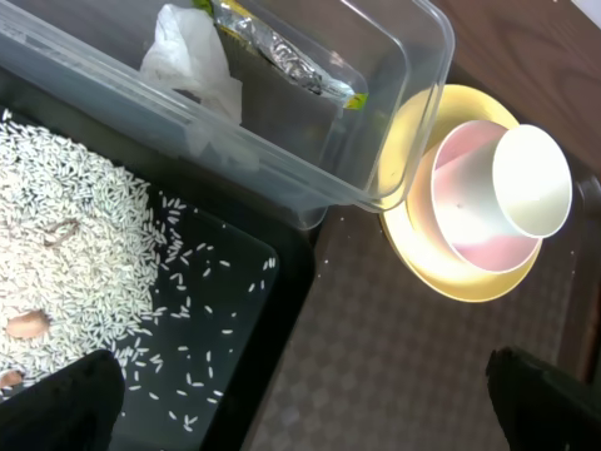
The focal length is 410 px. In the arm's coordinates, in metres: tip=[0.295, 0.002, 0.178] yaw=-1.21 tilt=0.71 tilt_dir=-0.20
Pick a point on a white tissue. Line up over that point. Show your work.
White tissue: pixel (193, 57)
Going straight down, the gripper lands at: (182, 312)
Offset right in the image ~ -0.005 m, after correcting for the viewing angle (in raw pixels, the point is right of the landing spot)
Offset up in the image ~ 0.158 m
Image right, in the arm's axes = (cos(yaw), sin(yaw)) = (cos(-1.21), sin(-1.21)) = (0.353, -0.936)
Image up, in the arm's axes = (-sin(yaw), cos(yaw)) = (0.936, 0.353)
Move = offset right * image right + offset up * image up = -0.005 * (0.353, -0.936) + 0.158 * (0.936, 0.353) = (0.146, 0.060) m
Goal = tip + move = (0.295, 0.002) + (0.146, 0.060) = (0.441, 0.062) m
Length of the move = sqrt(0.146**2 + 0.060**2) = 0.158 m
Lined up before the move (within 0.02 m)? 0.158 >= 0.02, so no
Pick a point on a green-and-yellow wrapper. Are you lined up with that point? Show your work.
Green-and-yellow wrapper: pixel (288, 51)
Going straight down, the gripper lands at: (182, 312)
Offset right in the image ~ 0.052 m
Offset up in the image ~ 0.166 m
Image right, in the arm's axes = (cos(yaw), sin(yaw)) = (cos(-1.21), sin(-1.21)) = (0.353, -0.936)
Image up, in the arm's axes = (-sin(yaw), cos(yaw)) = (0.936, 0.353)
Move = offset right * image right + offset up * image up = 0.052 * (0.353, -0.936) + 0.166 * (0.936, 0.353) = (0.174, 0.010) m
Goal = tip + move = (0.295, 0.002) + (0.174, 0.010) = (0.469, 0.012) m
Length of the move = sqrt(0.174**2 + 0.010**2) = 0.174 m
Lined up (within 0.02 m)? 0.174 >= 0.02, so no
